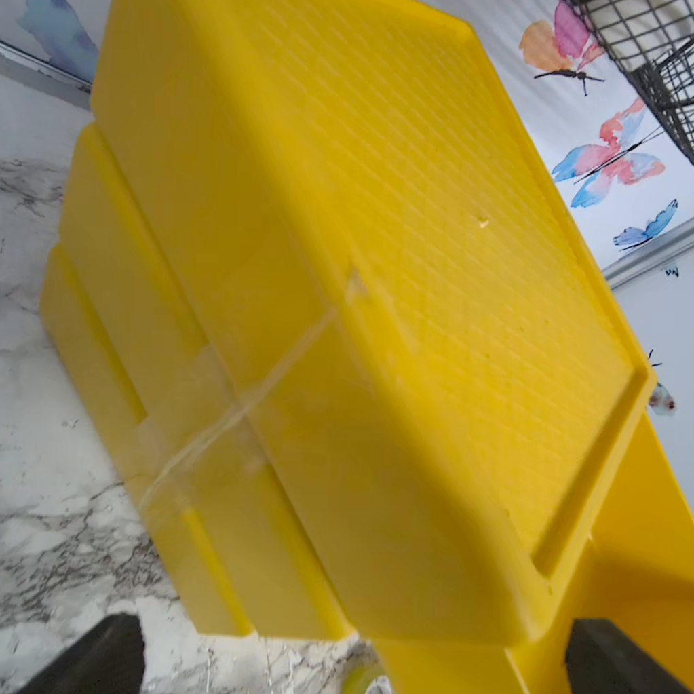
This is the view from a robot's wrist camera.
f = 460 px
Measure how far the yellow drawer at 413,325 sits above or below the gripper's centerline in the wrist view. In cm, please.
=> 4.4 up
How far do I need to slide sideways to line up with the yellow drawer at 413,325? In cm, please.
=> 1.6 to the right
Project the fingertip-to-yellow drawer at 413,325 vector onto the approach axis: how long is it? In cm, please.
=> 5.6
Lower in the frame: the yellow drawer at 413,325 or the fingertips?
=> the fingertips
